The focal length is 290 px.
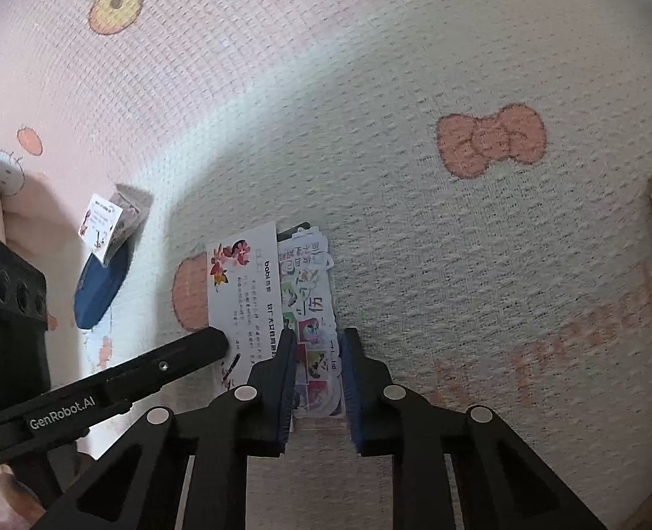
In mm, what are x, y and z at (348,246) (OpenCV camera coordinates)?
(10, -8, 128)

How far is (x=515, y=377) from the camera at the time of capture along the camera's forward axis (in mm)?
86

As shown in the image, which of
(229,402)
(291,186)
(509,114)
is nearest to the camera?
(229,402)

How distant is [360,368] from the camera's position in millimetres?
92

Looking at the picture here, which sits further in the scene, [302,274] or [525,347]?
[302,274]

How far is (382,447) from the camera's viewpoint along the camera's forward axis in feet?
0.216

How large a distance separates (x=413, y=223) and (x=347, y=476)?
0.117 m

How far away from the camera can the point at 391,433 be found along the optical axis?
66 millimetres

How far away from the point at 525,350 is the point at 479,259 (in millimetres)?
41

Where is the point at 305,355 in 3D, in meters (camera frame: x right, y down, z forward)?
(-0.009, 0.041, 0.127)

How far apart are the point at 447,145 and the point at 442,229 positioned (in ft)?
0.132

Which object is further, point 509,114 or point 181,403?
point 181,403

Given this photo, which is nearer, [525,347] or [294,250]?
[525,347]

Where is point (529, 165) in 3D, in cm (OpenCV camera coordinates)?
(8.8, -4.2, 9.7)

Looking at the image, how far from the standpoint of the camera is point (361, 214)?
0.418 feet

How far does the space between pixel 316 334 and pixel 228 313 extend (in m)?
0.055

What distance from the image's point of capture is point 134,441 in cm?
5.2

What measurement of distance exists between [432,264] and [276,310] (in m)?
0.076

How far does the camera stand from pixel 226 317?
0.496 feet

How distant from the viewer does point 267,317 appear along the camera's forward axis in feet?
0.460

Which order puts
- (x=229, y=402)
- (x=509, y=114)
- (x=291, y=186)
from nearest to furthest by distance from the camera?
(x=229, y=402) < (x=509, y=114) < (x=291, y=186)

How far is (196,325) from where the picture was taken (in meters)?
0.161

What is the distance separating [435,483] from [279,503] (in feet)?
0.383
